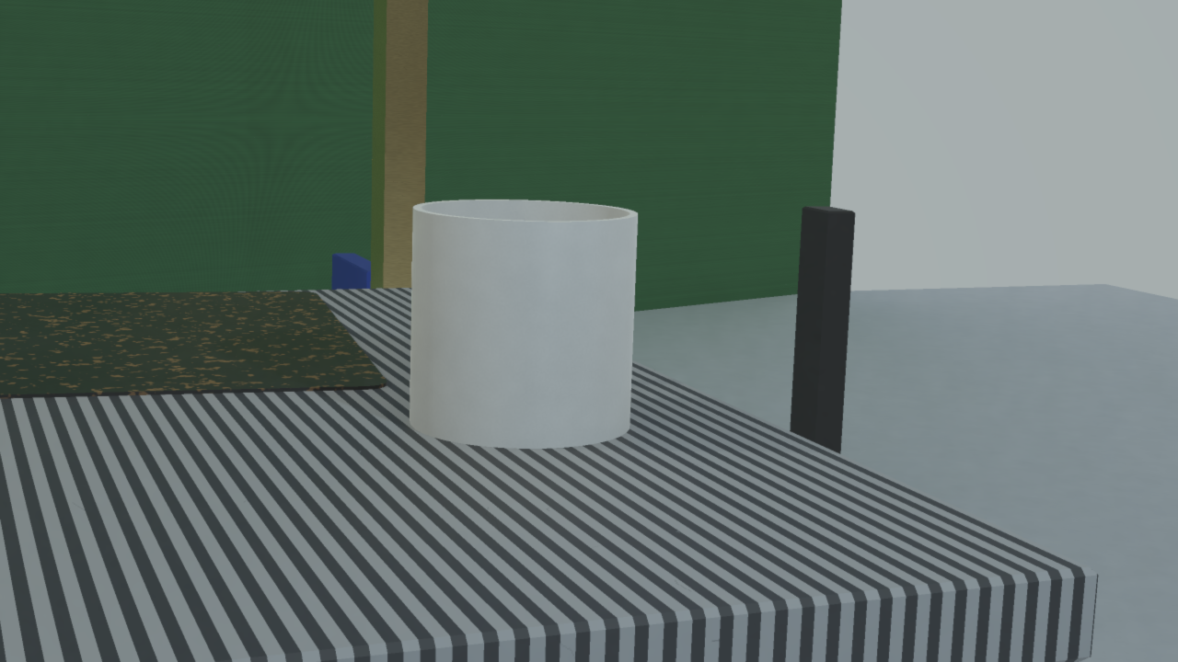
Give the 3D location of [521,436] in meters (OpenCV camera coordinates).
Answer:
(-0.024, 0.038, 0.580)

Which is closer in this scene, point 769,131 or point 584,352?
point 584,352

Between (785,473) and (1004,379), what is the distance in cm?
407.5

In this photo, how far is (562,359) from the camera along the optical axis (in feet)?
1.899

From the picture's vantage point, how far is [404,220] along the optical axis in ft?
8.152

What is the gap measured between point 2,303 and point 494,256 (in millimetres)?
390

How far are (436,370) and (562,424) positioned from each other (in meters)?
0.050

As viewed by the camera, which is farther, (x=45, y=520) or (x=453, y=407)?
(x=453, y=407)

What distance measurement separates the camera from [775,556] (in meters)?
0.464

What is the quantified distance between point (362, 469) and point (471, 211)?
5.40 inches

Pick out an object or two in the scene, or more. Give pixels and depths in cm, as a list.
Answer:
- mug [522,322]: 57.3 cm

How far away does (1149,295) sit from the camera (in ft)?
20.650

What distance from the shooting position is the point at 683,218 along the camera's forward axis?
5551mm

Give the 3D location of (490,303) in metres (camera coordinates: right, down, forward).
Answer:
(-0.035, -0.010, 0.573)

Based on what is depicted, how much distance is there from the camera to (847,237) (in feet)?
10.031

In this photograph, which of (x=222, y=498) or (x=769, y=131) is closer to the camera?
(x=222, y=498)

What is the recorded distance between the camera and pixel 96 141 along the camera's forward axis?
4.118m

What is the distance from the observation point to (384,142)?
245.7 centimetres
